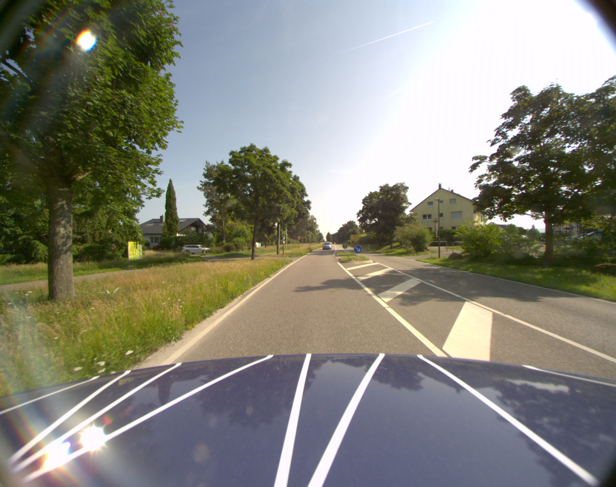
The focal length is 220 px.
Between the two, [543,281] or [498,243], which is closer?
[543,281]

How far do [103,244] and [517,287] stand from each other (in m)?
25.7

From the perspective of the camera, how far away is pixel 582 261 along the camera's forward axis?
401 inches

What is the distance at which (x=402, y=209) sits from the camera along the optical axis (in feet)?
98.5

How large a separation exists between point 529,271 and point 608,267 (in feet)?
7.02

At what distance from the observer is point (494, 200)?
10946mm

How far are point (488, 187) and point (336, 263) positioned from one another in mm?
9838

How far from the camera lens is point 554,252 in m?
11.3

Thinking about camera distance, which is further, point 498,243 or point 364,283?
point 498,243

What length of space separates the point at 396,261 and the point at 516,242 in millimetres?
7150

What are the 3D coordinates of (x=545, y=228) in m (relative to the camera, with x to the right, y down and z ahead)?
(11.23, -0.81, 10.28)

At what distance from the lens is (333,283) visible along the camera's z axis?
28.4ft

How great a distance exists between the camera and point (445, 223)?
4169 centimetres

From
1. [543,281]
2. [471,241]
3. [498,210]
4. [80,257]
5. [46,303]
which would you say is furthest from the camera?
[80,257]

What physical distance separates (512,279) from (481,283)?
4.52 ft

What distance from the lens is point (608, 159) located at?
27.4 feet

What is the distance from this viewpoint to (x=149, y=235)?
44527 mm

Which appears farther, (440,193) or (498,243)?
(440,193)

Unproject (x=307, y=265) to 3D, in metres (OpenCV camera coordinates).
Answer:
(-0.11, 1.43, 15.83)

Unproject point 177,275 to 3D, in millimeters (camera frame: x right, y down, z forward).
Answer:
(-5549, 1229, 9123)

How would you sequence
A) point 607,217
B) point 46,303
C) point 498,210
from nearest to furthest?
point 46,303 < point 607,217 < point 498,210

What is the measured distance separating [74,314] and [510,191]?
17792mm

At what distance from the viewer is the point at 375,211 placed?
109 ft
